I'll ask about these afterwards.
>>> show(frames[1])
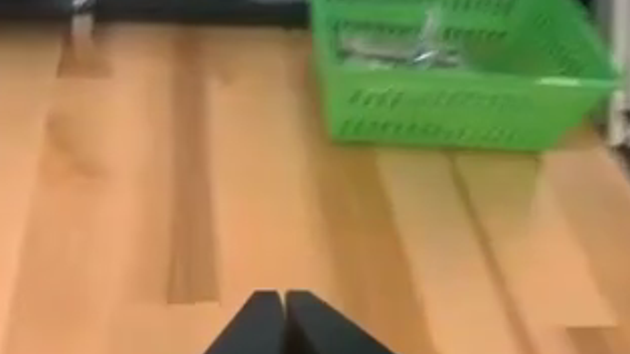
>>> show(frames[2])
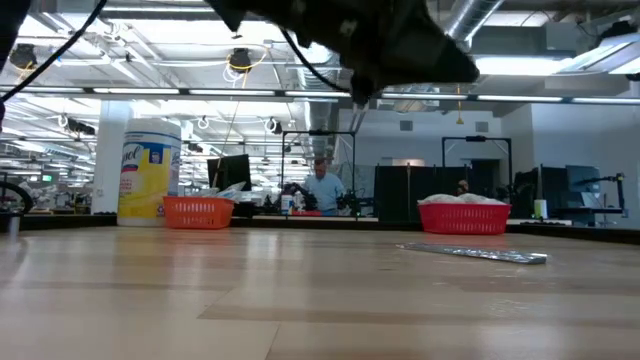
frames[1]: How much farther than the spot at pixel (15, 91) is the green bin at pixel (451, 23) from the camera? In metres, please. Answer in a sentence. Relative to the spot at pixel (15, 91), the green bin at pixel (451, 23) is further back by 0.075 m.
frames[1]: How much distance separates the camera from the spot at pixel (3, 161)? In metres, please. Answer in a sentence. The camera is separated from the spot at pixel (3, 161) by 0.316 m.
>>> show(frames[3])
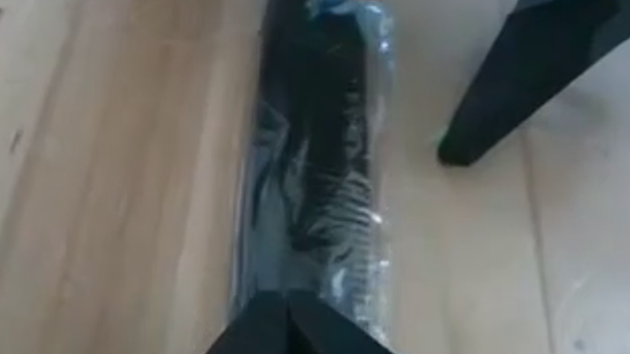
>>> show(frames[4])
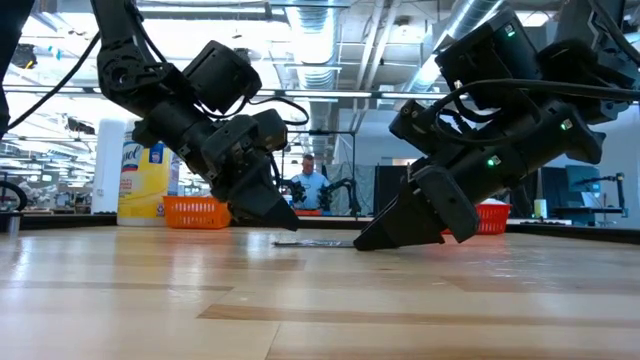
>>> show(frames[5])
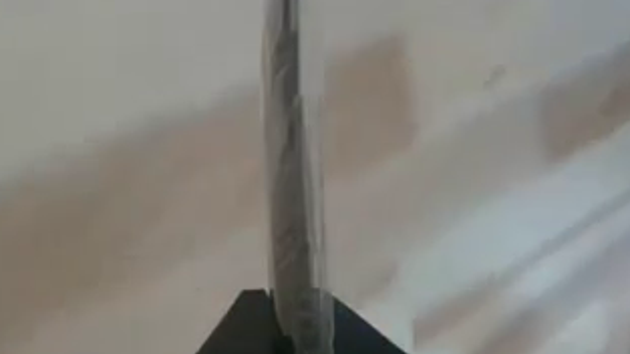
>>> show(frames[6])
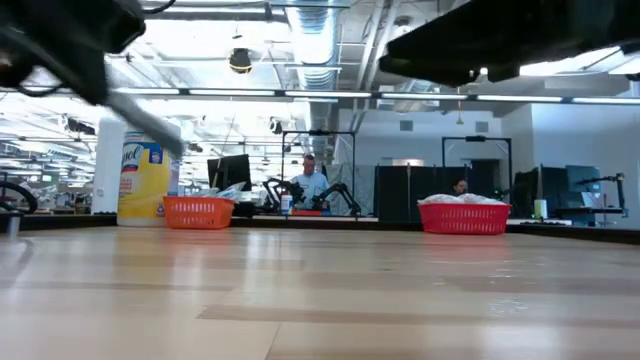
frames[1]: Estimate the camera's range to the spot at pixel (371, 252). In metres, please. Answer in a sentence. Along the camera's viewing axis, the spot at pixel (371, 252) is 0.314 m out.
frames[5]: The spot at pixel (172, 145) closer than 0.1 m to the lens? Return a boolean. False
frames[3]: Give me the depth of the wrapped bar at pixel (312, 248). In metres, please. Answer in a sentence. The wrapped bar at pixel (312, 248) sits 0.137 m from the camera.
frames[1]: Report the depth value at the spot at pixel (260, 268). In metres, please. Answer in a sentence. In camera coordinates, the spot at pixel (260, 268) has a depth of 0.296 m.
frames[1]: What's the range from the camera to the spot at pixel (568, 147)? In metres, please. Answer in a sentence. Seen from the camera, the spot at pixel (568, 147) lies at a depth of 0.399 m.
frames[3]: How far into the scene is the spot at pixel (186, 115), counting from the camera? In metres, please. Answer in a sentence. The spot at pixel (186, 115) sits 0.145 m from the camera.
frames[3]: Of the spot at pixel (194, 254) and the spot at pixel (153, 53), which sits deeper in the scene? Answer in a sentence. Looking at the spot at pixel (194, 254) and the spot at pixel (153, 53), the one further back is the spot at pixel (153, 53).
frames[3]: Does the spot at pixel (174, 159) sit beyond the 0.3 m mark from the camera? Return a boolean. False
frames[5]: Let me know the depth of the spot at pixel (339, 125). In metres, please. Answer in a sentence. The camera sees the spot at pixel (339, 125) at a depth of 0.263 m.
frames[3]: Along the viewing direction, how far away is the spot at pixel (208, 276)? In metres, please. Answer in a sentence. The camera is separated from the spot at pixel (208, 276) by 0.127 m.
